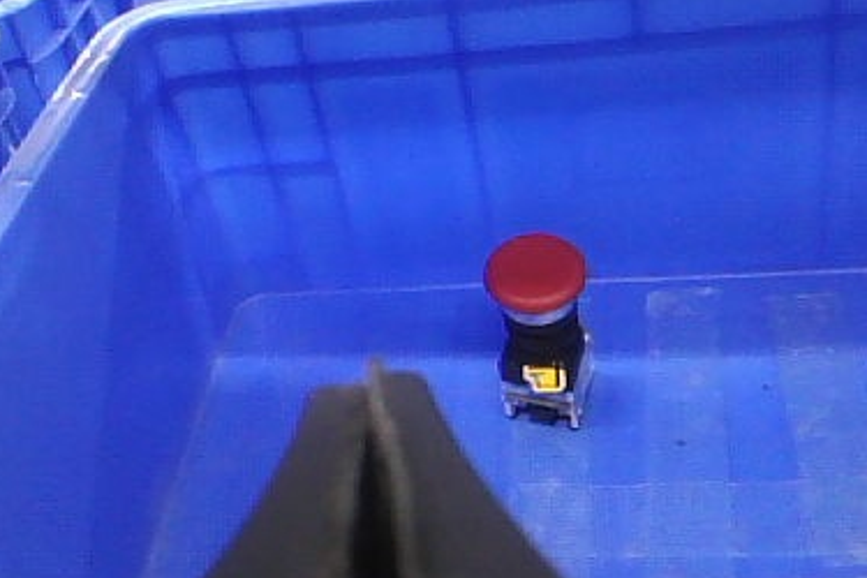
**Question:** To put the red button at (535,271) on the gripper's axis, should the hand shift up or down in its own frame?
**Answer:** Move down.

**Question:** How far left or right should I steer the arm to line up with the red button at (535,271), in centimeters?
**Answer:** 6.6 centimeters right, roughly.

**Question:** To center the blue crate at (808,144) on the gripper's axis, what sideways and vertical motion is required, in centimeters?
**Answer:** Shift 17.9 centimeters right and 8.6 centimeters down.

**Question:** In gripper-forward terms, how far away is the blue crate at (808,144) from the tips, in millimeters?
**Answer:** That'd be 333 millimeters.

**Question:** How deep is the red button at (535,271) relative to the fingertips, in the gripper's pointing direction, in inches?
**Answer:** About 11.4 inches, forward only.

